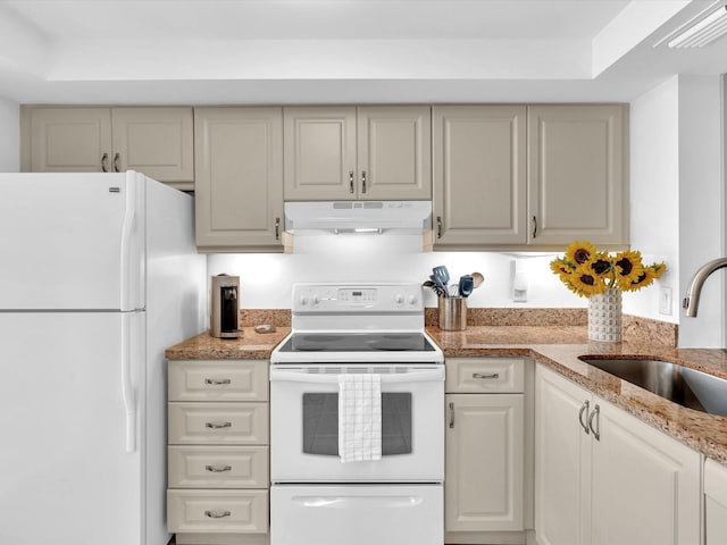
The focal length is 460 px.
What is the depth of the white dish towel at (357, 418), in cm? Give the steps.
Edges: (359, 374), (360, 462)
Physical span ~ 38.0 cm
Apparent span = sqrt((360 - 359)**2 + (462 - 374)**2) = 88 px
Distance = focal length * physical span / apparent span = 460 * 38.0 / 88 = 198.6 cm
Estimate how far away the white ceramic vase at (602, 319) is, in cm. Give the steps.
Edges: (609, 288), (609, 342)
Physical span ~ 26.8 cm
Apparent span = 342 - 288 = 54 px
Distance = focal length * physical span / apparent span = 460 * 26.8 / 54 = 228.3 cm
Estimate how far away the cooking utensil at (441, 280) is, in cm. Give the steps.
Edges: (436, 266), (447, 292)
Physical span ~ 16.1 cm
Apparent span = sqrt((447 - 436)**2 + (292 - 266)**2) = 28 px
Distance = focal length * physical span / apparent span = 460 * 16.1 / 28 = 264.5 cm
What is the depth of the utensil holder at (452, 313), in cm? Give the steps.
Edges: (452, 296), (452, 331)
Physical span ~ 19.6 cm
Apparent span = 331 - 296 = 35 px
Distance = focal length * physical span / apparent span = 460 * 19.6 / 35 = 257.6 cm
